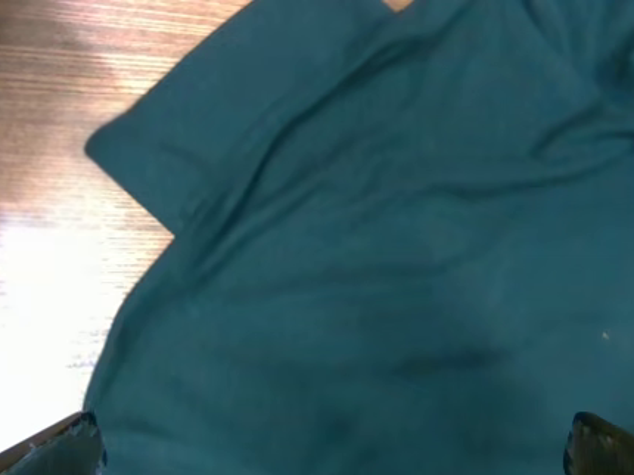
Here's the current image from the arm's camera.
The cloth at (479, 257): how far in front of the fingers, along the direction the hand points (cm)? Just the number.
21.8
Is the cloth at (479, 257) left or right of the gripper, and by how much (cm)? Just the number. Use signs: + is right.
+9.4
